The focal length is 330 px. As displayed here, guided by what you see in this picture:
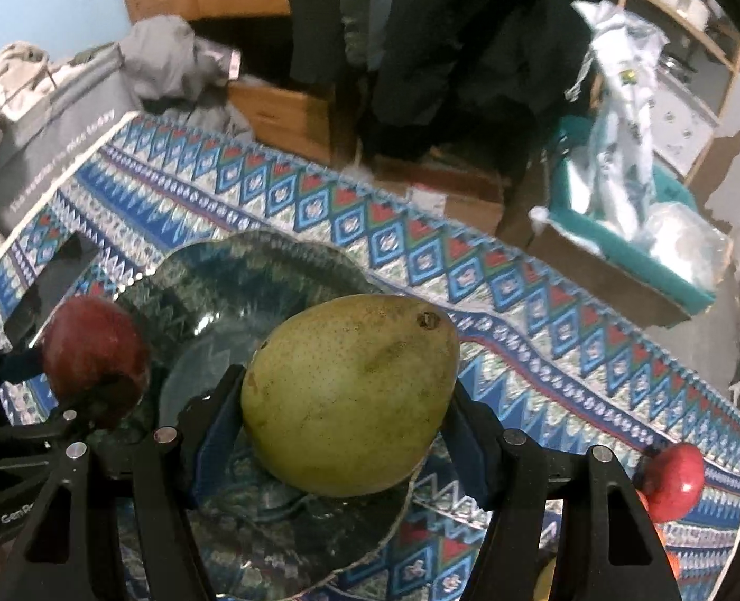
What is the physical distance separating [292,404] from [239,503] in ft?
0.50

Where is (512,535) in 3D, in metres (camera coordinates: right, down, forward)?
(0.028, 0.045, 0.046)

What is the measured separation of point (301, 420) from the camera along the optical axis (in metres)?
0.08

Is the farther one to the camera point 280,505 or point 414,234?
point 414,234

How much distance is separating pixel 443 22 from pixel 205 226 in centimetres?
37.6

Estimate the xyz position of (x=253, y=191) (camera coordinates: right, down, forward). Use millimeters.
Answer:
(-109, -103, 285)

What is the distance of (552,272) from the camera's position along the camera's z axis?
0.799 feet

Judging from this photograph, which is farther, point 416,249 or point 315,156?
point 315,156

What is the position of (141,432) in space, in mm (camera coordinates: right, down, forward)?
(-169, 103, 187)

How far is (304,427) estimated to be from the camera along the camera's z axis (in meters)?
0.08

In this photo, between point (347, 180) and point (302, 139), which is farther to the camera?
point (302, 139)

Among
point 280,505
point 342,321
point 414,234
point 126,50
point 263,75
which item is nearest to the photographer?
point 342,321

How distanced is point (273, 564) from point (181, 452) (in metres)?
0.16

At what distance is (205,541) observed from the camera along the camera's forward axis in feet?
0.50

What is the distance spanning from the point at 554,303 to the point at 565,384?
0.215 ft

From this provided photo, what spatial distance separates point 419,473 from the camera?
0.560 ft

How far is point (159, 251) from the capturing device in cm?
26.5

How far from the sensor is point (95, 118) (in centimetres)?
30.4

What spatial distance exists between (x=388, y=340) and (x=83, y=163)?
19.54 inches

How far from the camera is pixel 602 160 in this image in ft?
1.12

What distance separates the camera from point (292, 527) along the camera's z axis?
0.16 meters

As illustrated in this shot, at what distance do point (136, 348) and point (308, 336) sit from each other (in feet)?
0.39

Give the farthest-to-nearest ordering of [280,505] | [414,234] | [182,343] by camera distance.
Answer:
[414,234], [182,343], [280,505]
